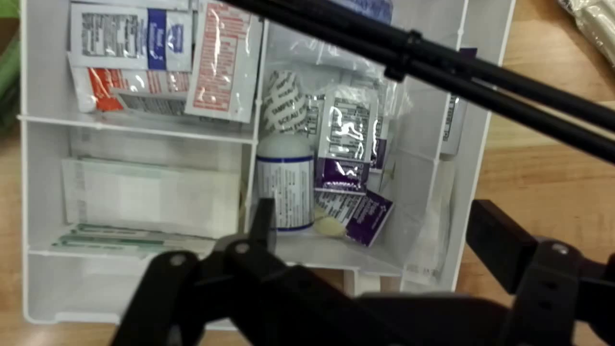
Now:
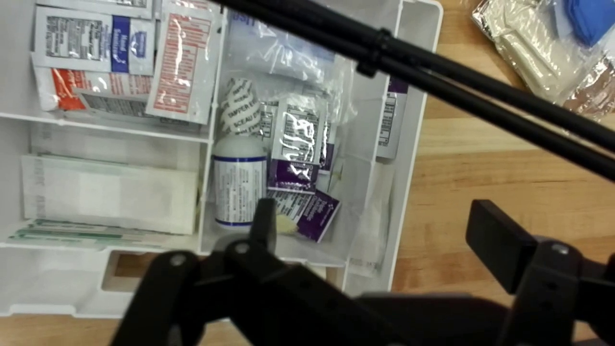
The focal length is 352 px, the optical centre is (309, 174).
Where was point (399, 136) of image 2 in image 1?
[461, 129]
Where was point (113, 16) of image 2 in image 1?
[149, 9]
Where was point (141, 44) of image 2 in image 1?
[178, 38]
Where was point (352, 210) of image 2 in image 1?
[407, 212]
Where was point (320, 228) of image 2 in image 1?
[371, 231]
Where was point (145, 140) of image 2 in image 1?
[184, 141]
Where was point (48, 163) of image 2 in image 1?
[88, 167]
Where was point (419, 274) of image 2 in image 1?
[480, 280]
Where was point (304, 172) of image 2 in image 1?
[353, 171]
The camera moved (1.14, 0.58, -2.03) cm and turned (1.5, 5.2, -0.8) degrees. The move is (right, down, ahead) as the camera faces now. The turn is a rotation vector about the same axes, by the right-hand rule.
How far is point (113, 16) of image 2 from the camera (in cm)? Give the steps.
In image 1: (149, 9)
Lens distortion: small
With the camera's turn undone = (149, 9) rotated by (-1.5, -5.2, 0.8) degrees = (113, 10)
Disparity in y = 10 - 16 = -6 px, too small to triangulate
Estimated depth ≈ 20.8 cm
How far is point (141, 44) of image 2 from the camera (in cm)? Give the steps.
In image 1: (178, 38)
Lens distortion: small
With the camera's turn undone = (178, 38) rotated by (-1.5, -5.2, 0.8) degrees = (144, 41)
Disparity in x = 144 - 141 = 3 px, too small to triangulate
Estimated depth ≈ 21.1 cm
